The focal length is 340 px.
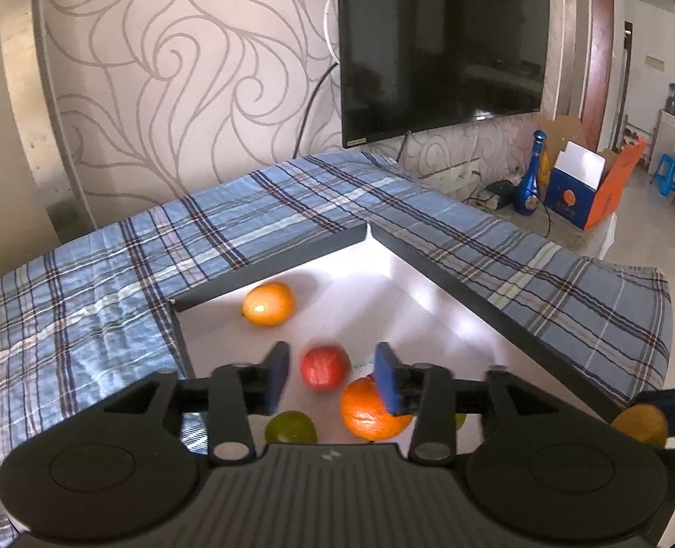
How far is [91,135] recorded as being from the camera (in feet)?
1.244

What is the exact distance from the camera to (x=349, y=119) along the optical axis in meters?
0.561

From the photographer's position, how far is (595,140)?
202.7 centimetres

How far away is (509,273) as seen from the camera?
0.936 feet

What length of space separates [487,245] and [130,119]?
0.515 m

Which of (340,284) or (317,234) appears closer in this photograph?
(340,284)

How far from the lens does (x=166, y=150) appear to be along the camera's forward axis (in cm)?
47.5

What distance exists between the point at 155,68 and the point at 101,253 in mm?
294

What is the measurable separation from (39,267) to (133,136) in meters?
0.253

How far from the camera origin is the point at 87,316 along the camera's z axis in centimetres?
25.7

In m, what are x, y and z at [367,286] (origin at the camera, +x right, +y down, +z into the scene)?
(0.024, 0.010, 0.269)

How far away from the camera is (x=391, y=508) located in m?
0.046

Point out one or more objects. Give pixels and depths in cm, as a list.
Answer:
- apple [324,366]: 19.4 cm
- orange [372,410]: 15.7 cm

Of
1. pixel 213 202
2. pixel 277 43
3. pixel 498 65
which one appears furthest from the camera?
pixel 498 65

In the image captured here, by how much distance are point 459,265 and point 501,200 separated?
0.980 m

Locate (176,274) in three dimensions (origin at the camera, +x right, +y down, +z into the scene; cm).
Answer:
(-15.5, 0.1, 30.4)

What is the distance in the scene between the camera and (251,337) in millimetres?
235

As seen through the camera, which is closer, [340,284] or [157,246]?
[340,284]
